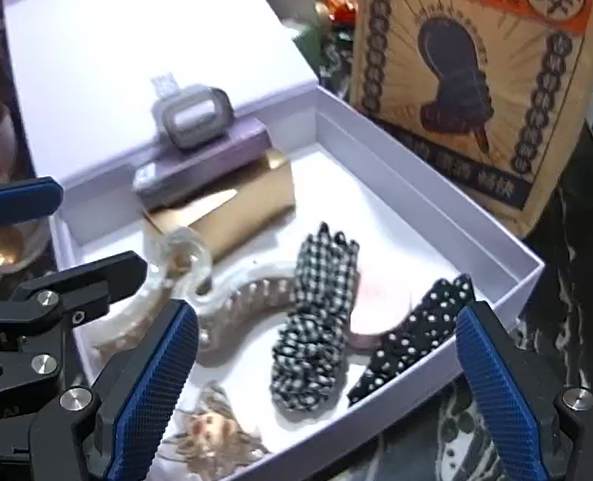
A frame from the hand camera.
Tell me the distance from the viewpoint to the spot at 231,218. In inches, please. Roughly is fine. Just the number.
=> 11
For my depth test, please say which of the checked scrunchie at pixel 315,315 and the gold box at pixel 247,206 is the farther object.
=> gold box
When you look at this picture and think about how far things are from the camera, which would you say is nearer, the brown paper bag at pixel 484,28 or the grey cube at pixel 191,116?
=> brown paper bag
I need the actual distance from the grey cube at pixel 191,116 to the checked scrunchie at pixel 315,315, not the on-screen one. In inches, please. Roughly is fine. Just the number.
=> 5
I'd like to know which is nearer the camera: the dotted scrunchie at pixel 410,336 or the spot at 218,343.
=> dotted scrunchie at pixel 410,336
